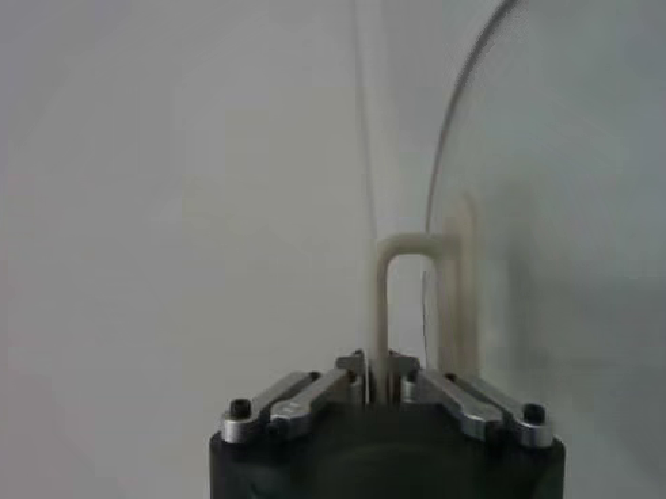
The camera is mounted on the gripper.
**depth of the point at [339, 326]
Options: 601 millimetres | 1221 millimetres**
601 millimetres

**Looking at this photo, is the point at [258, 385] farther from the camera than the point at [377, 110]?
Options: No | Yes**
Yes

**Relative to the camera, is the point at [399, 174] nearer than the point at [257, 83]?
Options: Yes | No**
Yes

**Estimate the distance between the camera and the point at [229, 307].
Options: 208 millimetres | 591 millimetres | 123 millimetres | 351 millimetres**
591 millimetres

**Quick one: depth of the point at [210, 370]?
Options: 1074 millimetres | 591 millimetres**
591 millimetres

